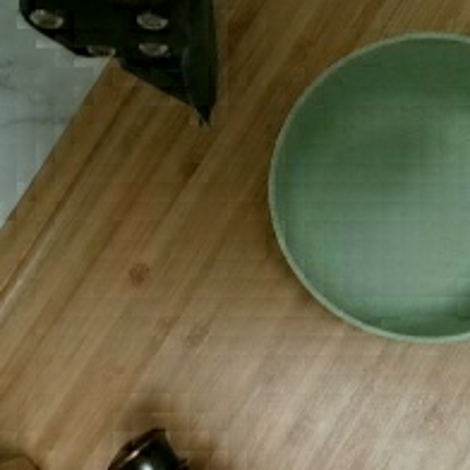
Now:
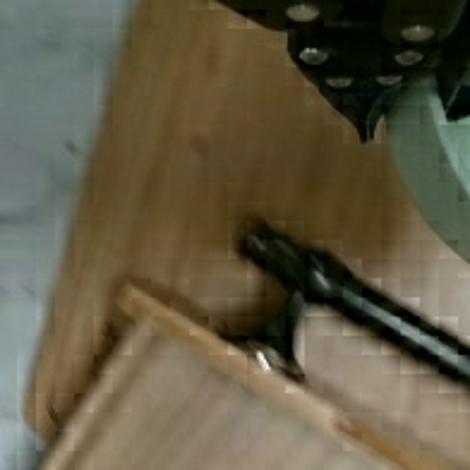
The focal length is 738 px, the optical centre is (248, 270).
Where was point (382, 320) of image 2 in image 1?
out of view
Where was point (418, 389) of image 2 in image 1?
out of view
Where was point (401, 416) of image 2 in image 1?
out of view
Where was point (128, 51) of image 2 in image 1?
[92, 133]
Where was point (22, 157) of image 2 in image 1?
out of view
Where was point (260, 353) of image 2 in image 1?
out of view
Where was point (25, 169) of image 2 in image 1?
out of view
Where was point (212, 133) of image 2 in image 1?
[163, 272]
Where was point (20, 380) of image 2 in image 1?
out of view
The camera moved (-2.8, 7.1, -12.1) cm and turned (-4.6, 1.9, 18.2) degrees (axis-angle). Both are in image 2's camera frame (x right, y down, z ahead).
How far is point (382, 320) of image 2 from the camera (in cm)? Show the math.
Same point in image 1: out of view, so can't triangulate
Estimated depth: about 37.7 cm
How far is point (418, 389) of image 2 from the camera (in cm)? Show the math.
Same point in image 1: out of view, so can't triangulate
Estimated depth: about 44.1 cm
